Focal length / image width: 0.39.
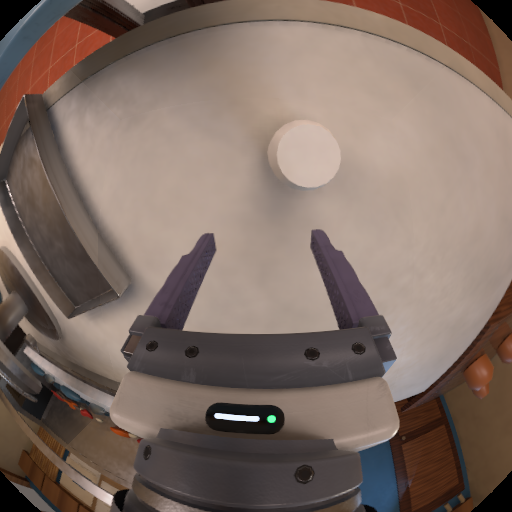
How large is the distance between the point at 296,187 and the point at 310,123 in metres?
0.061

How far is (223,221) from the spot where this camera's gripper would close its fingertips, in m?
0.170

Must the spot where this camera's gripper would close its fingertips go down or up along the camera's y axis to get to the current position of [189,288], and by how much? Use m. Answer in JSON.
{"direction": "down", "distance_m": 0.032}

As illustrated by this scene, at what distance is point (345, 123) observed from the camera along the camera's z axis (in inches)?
9.11

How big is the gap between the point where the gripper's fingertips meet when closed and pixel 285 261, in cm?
19.4

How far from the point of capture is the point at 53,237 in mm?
348

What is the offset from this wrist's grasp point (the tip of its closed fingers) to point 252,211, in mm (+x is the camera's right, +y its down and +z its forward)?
(-11, -56, 144)

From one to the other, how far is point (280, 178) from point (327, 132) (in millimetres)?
61

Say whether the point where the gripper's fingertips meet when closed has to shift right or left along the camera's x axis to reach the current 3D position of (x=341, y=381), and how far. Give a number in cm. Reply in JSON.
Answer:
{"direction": "right", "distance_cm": 1.8}

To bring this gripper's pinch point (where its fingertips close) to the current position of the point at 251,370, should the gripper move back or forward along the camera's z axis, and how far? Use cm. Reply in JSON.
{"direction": "back", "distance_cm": 11.7}

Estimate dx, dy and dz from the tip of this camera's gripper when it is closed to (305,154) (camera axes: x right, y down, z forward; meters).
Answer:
(0.036, -0.071, -0.018)

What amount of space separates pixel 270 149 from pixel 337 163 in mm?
61

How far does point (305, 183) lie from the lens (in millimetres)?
163

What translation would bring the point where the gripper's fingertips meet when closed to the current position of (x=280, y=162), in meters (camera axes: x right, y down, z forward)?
(0.015, -0.065, -0.013)

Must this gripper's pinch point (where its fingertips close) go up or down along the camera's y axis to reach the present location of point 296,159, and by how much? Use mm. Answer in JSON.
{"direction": "up", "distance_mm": 67}

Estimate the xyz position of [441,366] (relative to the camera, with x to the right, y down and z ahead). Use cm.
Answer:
(102.0, 60.8, 64.6)

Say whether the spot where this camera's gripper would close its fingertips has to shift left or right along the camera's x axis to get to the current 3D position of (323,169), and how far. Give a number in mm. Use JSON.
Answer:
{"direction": "right", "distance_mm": 52}

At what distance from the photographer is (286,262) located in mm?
355

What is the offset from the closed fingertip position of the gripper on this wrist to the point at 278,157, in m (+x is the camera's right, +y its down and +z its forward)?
(0.013, -0.068, -0.015)

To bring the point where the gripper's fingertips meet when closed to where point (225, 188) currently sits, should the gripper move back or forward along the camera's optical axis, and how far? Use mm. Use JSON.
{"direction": "forward", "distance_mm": 127}
